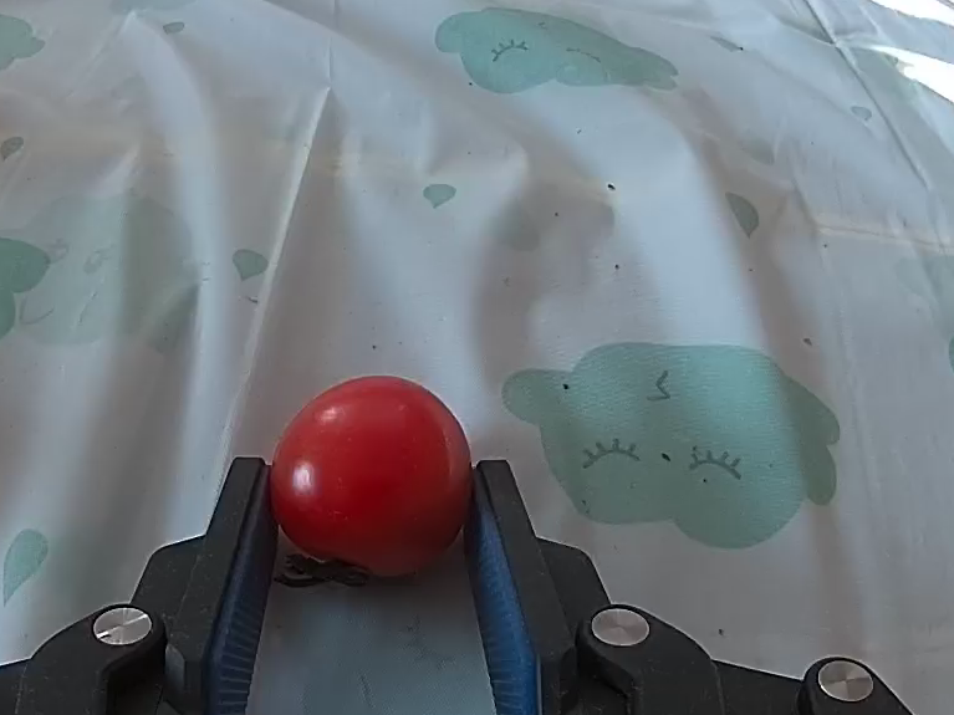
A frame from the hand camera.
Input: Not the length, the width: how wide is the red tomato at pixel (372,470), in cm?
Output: 2.9 centimeters
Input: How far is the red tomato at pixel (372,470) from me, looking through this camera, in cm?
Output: 10.5 centimeters
